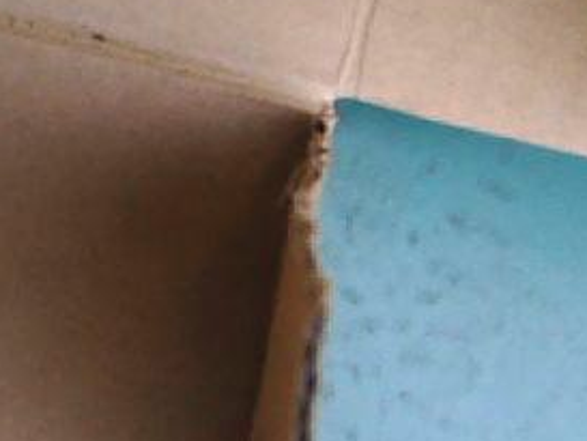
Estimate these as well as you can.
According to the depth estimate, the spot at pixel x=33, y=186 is 166 mm from the camera.
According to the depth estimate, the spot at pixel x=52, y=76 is 165 mm from the camera.
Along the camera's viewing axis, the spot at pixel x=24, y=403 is 171 mm out.
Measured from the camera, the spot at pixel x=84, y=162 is 169 mm away.
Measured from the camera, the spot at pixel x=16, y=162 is 164 mm away.
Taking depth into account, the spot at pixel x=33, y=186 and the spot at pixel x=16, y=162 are 5 mm apart.
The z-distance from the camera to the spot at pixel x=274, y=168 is 180 mm.
